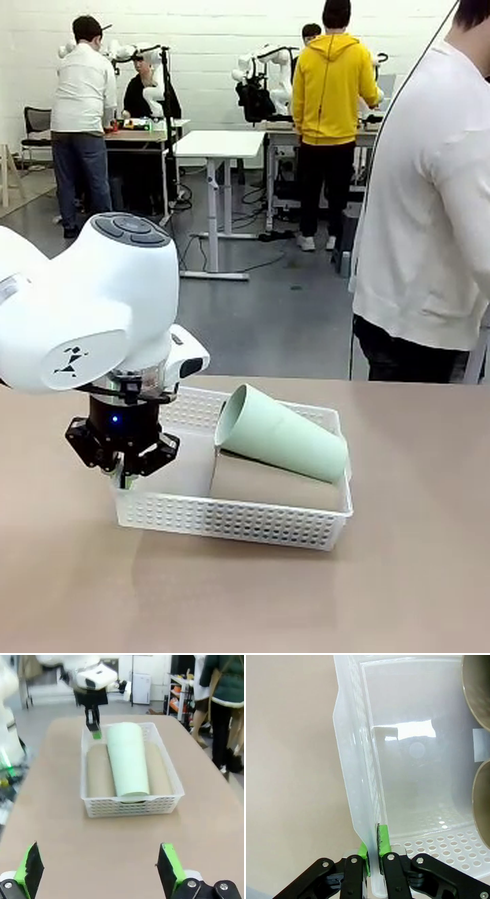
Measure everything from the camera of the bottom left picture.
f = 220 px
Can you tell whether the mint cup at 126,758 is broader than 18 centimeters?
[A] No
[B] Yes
A
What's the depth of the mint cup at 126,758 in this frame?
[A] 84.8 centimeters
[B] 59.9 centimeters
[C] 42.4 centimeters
C
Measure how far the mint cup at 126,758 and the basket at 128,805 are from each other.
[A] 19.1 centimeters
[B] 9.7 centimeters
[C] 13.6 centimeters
B
